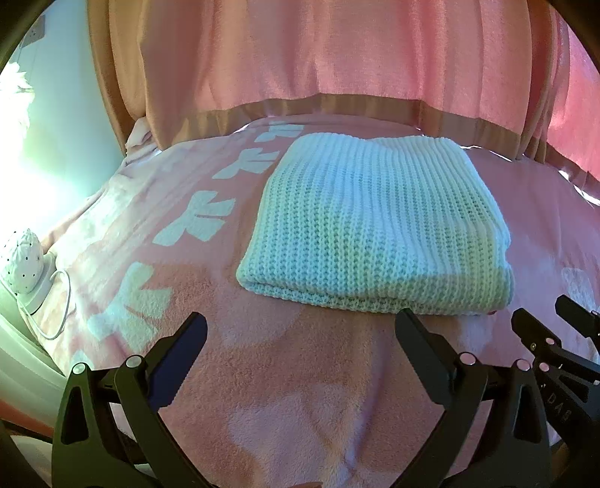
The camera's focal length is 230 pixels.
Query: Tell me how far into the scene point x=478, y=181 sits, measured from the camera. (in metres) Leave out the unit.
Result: 0.173
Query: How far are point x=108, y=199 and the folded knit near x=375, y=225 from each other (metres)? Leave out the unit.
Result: 0.507
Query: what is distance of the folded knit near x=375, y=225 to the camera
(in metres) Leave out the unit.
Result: 0.162
